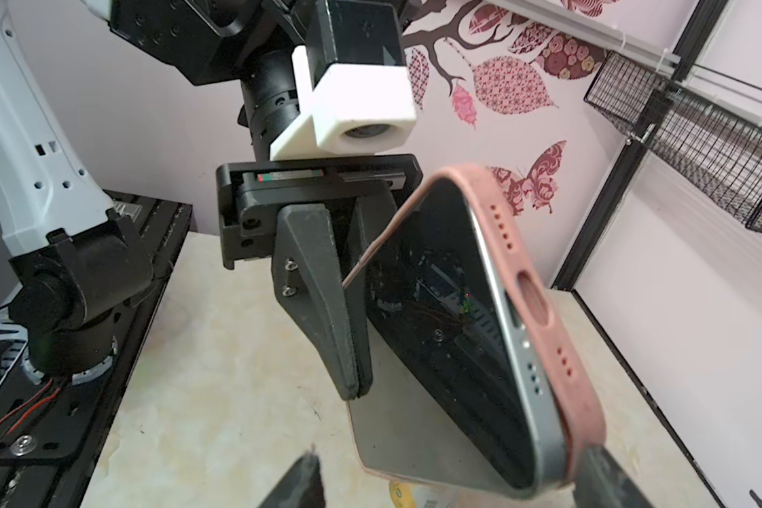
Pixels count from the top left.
To retreat from the pink case at (574, 393), should a gripper at the image's centre head left or right in the picture?
left
If this photo were cropped to just its left half, would most of the pink case at (574, 393) survive the crop?
no
